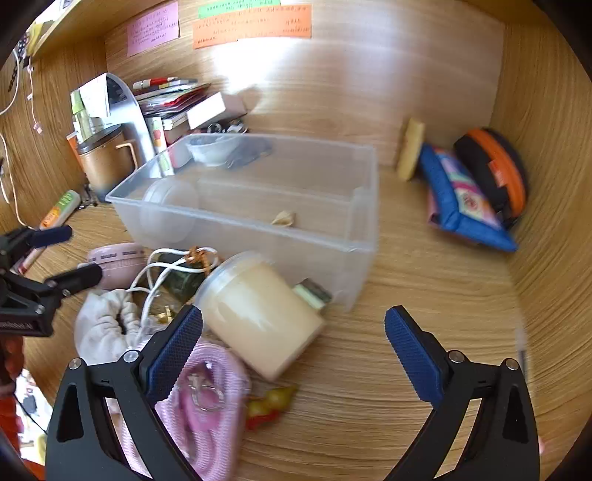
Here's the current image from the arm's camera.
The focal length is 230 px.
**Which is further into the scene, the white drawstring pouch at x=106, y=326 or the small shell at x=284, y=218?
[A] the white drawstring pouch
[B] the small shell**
[B]

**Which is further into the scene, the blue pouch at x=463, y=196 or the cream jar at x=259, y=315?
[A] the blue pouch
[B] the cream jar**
[A]

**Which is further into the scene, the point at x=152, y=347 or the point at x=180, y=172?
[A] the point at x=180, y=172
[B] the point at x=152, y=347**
[A]

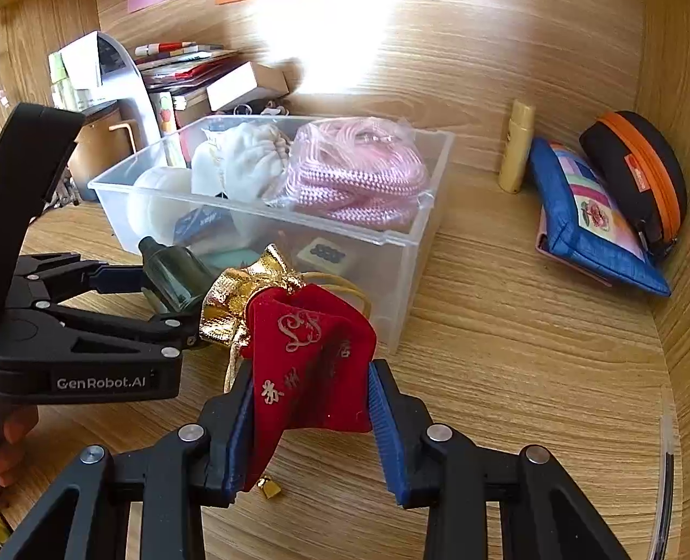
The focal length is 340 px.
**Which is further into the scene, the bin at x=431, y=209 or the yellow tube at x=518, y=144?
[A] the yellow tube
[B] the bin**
[A]

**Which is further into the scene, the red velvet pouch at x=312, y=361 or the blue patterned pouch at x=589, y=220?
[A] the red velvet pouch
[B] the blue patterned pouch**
[B]

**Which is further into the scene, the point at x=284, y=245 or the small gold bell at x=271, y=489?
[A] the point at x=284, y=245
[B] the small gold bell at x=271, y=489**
[A]

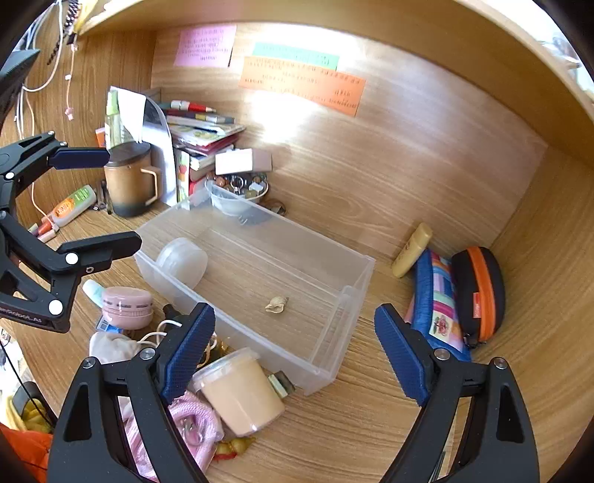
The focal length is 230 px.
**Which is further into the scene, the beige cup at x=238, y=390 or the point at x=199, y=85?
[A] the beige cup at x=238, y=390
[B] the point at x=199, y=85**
[B]

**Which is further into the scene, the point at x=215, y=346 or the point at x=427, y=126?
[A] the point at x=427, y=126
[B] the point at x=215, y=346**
[A]

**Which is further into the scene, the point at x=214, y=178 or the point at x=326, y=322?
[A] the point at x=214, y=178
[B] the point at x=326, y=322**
[A]

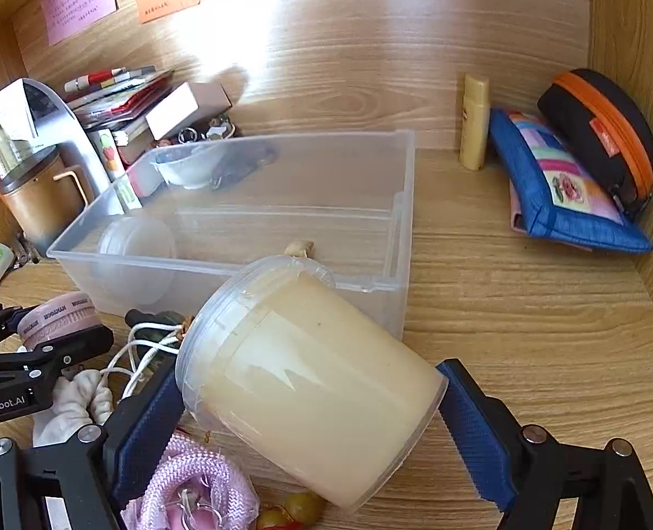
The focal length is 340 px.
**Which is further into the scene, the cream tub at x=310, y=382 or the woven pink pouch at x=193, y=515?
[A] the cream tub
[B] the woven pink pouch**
[B]

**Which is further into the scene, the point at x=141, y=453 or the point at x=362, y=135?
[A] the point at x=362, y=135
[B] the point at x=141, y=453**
[A]

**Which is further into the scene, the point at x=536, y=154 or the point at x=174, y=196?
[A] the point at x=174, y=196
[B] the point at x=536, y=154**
[A]

